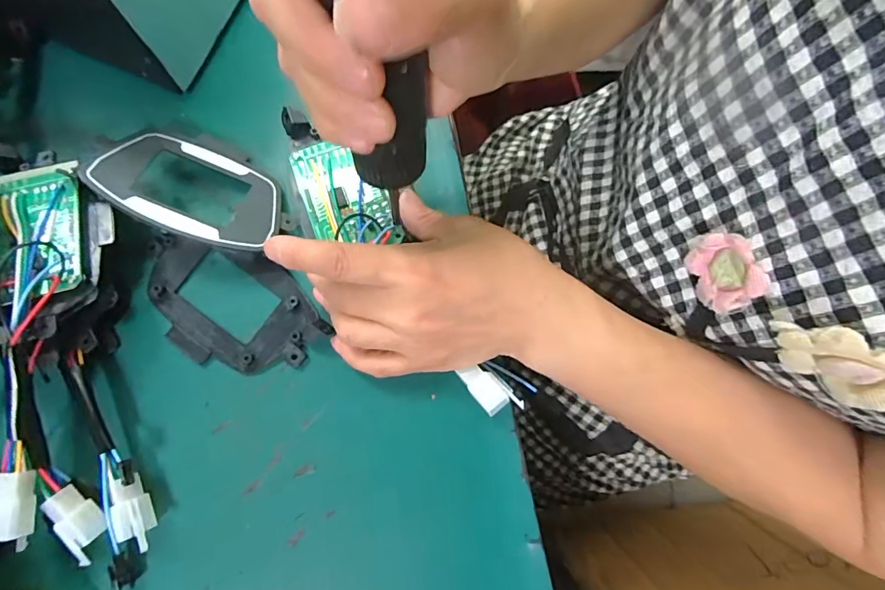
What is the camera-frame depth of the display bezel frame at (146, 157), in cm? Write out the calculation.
Edges: (94, 158), (277, 233)
True size parallel to the image plane ~ 11.2 cm
Apparent size = sqrt((277 - 94)**2 + (233 - 158)**2) = 198 px
Focal length ~ 440 px
Depth = focal length * true size / apparent size = 440 * 11.2 / 198 = 24.9 cm
